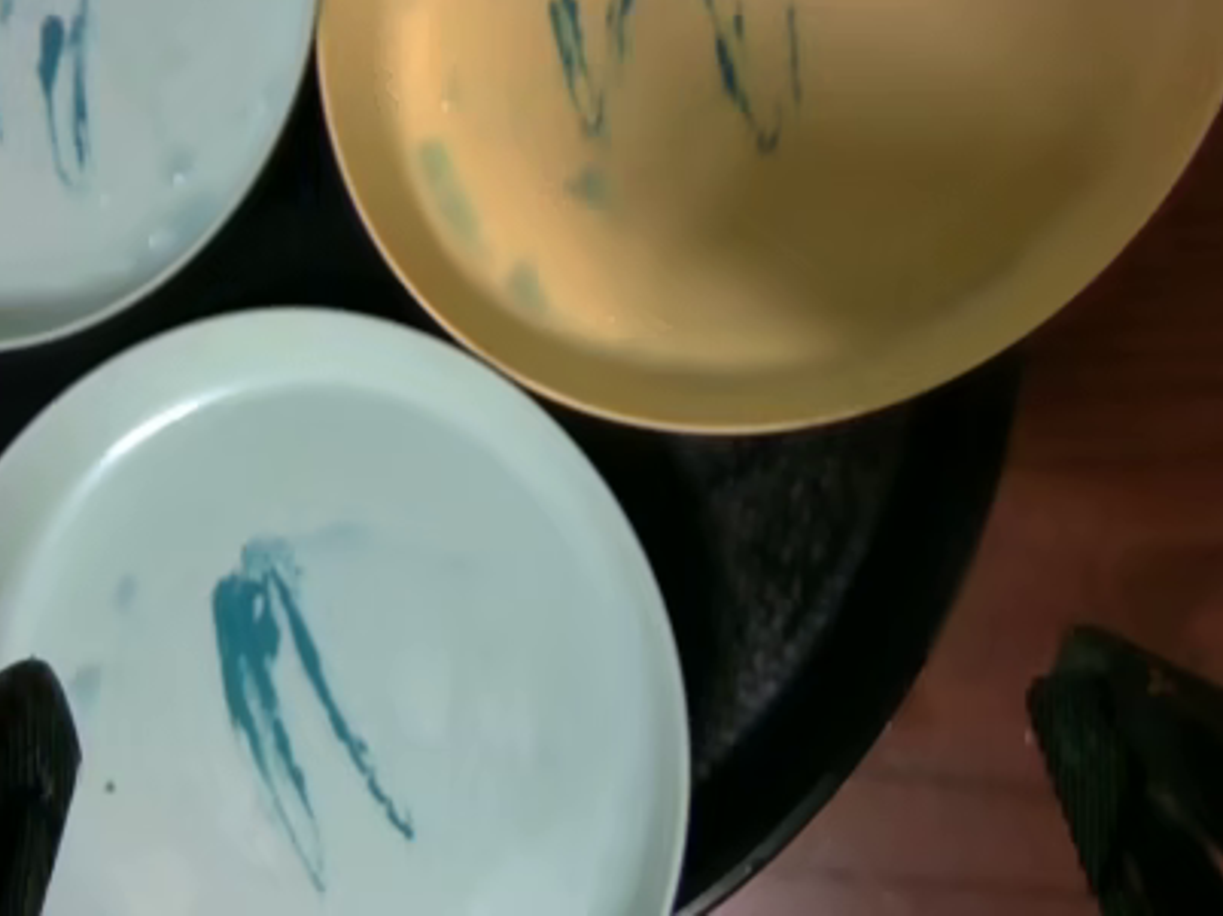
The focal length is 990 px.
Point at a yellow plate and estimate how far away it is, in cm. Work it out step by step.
Position in the image: (777, 77)
Edges: (333, 126), (1206, 126)
Size in pixels = 1206 − 333 = 873 px
True size ≈ 17.5 cm
Depth = focal length × true size ÷ size in pixels = 990 × 17.5 ÷ 873 = 19.8 cm
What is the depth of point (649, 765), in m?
0.20
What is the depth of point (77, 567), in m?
0.24
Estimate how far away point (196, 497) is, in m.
0.24
